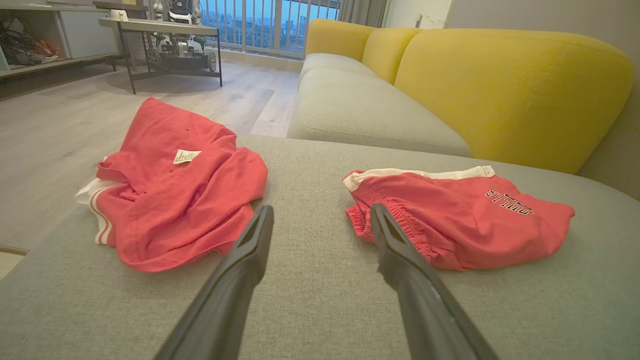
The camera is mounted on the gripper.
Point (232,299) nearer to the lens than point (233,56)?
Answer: Yes
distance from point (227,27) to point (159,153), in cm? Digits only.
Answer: 410.5
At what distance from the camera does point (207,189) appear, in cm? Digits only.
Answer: 25.0
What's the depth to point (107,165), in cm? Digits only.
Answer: 27.6
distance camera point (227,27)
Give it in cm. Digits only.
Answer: 347.6
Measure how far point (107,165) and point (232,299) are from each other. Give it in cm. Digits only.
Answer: 31.4
